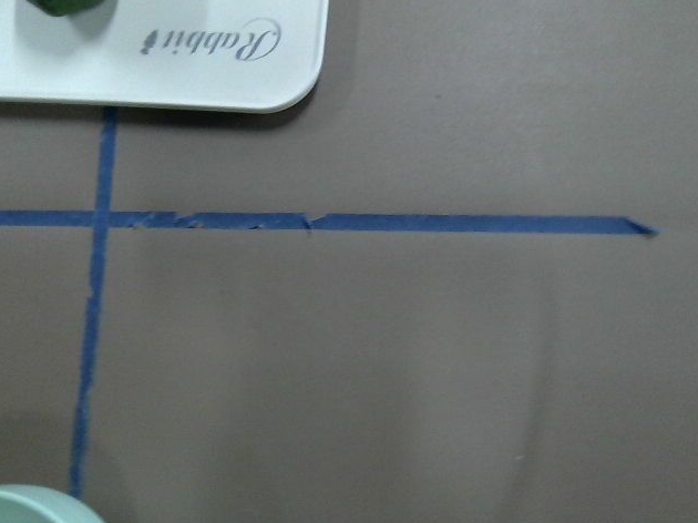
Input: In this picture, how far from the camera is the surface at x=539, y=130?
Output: around 30.8 cm
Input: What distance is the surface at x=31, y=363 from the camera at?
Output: around 31.9 cm
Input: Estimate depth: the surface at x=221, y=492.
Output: around 30.4 cm
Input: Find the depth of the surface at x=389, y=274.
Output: around 30.8 cm
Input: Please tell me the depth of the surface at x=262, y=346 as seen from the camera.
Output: around 31.0 cm
